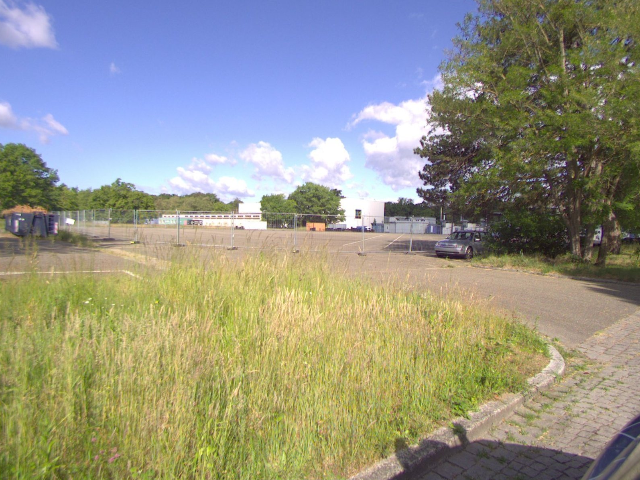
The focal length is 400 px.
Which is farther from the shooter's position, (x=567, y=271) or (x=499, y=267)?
(x=499, y=267)

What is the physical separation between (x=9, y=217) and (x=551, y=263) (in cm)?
3135

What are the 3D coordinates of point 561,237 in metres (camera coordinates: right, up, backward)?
(10.62, 0.12, -17.74)

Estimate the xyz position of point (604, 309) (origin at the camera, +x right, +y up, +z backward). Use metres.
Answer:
(5.71, -1.34, -8.16)

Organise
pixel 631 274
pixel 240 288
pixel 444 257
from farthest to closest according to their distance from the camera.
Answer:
pixel 444 257 > pixel 631 274 > pixel 240 288

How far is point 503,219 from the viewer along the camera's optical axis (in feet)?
60.1

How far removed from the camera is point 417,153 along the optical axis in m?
25.7

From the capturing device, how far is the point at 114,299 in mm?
4732

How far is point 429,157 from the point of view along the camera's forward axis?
79.7ft

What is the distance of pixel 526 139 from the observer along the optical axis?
14193mm

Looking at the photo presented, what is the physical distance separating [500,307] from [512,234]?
11.5m

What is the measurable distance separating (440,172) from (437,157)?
93 cm

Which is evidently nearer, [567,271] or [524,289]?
[524,289]

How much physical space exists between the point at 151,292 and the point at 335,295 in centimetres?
292

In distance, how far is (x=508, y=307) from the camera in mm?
7905

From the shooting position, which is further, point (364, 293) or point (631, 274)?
point (631, 274)

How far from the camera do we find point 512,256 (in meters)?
16.5

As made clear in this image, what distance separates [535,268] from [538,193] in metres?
7.13

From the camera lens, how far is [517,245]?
18.3 meters

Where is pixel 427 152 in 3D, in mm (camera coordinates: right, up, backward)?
(6775, 5297, -25255)

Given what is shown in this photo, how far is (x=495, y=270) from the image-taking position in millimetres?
15152

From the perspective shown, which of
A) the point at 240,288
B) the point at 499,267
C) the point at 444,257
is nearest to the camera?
the point at 240,288

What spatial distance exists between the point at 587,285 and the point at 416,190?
14621mm
